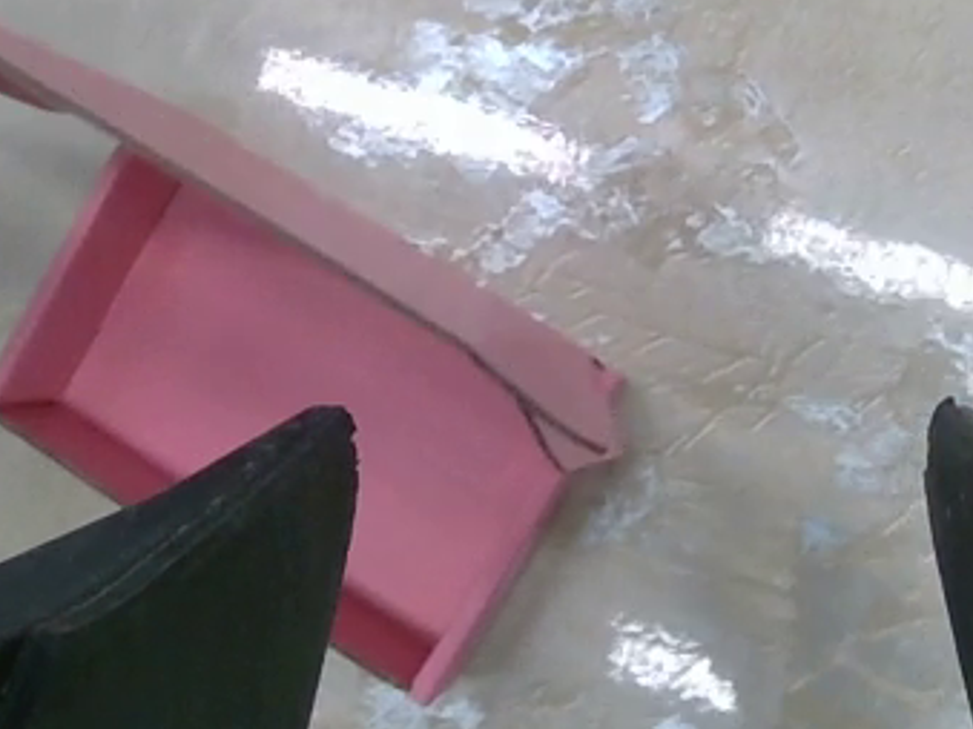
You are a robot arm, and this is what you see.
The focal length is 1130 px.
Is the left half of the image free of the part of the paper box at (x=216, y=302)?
no
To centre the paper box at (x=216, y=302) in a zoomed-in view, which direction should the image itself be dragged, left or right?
right
